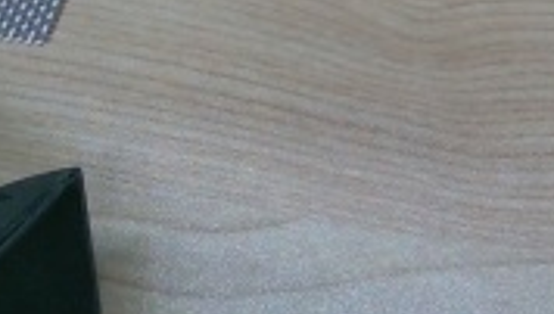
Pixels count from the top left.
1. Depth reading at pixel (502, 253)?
9.7 cm
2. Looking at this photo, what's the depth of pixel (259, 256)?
10.1 cm
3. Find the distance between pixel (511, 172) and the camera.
10.3 cm
